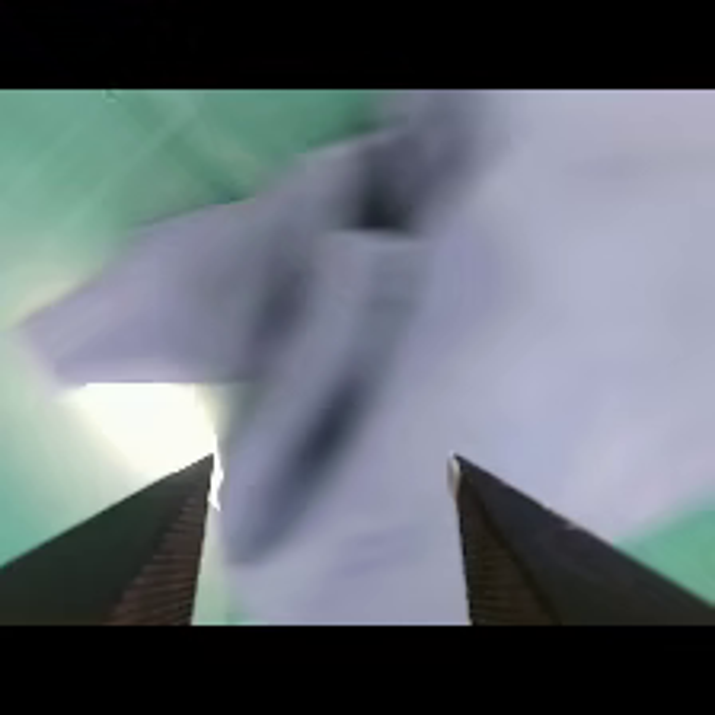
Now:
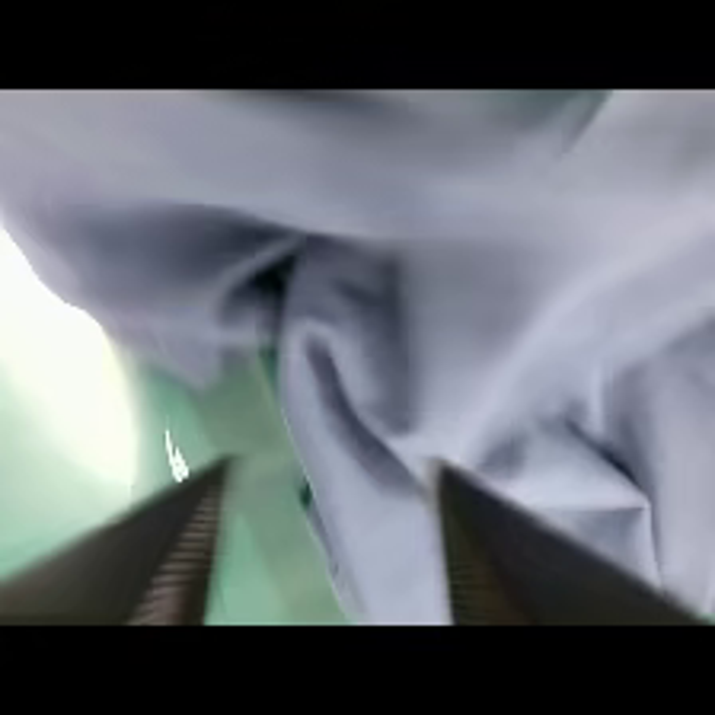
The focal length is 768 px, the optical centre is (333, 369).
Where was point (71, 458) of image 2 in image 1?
out of view
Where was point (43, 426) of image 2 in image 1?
out of view
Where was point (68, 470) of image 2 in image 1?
out of view
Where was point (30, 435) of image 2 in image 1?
out of view
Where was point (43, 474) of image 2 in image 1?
out of view
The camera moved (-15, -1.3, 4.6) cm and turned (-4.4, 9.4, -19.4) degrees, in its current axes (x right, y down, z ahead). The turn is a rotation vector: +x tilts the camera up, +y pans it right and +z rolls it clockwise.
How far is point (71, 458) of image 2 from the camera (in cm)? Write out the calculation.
Match in image 1: out of view, so can't triangulate
Depth by eye: about 31.1 cm
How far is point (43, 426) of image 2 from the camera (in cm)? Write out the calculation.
Match in image 1: out of view, so can't triangulate
Depth by eye: about 30.5 cm
